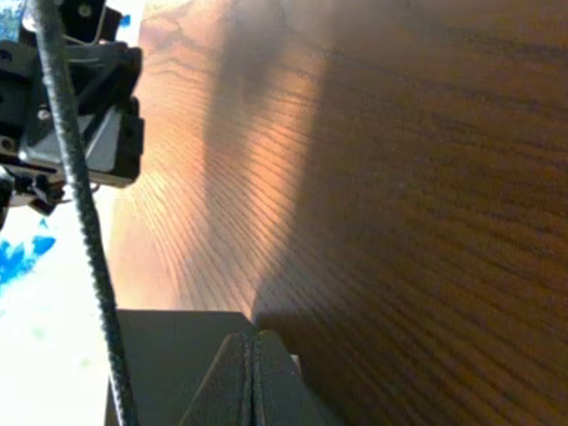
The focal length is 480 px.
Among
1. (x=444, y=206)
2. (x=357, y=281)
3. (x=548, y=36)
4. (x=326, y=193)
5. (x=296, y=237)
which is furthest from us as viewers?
(x=296, y=237)

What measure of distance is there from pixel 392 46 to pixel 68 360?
4.187 feet

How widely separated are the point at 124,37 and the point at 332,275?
3.179 feet

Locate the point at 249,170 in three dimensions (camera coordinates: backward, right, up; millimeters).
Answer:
(-315, -23, 28)

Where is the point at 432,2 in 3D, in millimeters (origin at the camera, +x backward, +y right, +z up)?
(-178, 55, 78)

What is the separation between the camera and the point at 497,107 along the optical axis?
0.150 metres

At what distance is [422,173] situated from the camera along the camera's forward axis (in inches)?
6.94

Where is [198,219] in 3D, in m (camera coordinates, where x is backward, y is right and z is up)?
(-0.403, -0.072, -0.005)

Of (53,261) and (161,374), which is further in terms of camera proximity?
(53,261)

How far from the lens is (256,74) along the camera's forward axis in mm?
319

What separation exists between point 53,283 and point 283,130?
1049mm

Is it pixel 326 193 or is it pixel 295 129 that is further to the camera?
pixel 295 129

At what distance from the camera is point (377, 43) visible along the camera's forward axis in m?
0.205

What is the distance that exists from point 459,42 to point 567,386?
0.357 feet

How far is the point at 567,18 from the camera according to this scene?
133 mm

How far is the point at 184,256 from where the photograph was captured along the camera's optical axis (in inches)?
16.92

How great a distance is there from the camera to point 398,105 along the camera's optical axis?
0.190m

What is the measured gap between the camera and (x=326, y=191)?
0.232 metres

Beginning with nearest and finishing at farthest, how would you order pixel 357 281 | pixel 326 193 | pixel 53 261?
pixel 357 281
pixel 326 193
pixel 53 261

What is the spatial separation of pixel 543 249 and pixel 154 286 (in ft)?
1.450

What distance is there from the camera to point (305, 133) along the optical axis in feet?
0.834

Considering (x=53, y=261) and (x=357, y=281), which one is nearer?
(x=357, y=281)

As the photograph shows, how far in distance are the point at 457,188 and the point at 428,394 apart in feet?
0.228
